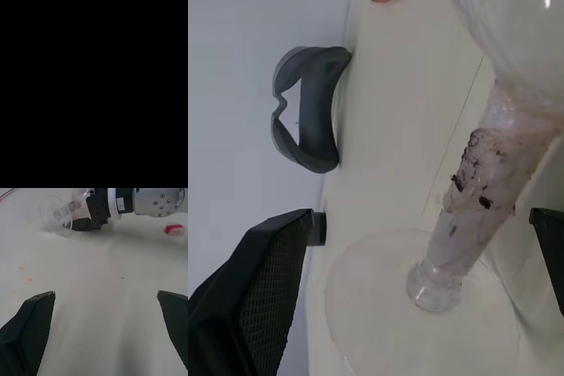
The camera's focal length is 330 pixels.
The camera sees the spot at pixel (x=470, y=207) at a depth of 85 mm.
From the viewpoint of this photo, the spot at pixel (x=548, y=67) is 70 mm away.
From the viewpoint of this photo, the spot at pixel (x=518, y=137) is 75 mm away.
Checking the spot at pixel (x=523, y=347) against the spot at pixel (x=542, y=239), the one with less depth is the spot at pixel (x=542, y=239).
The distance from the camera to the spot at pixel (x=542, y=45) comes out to 69 mm.
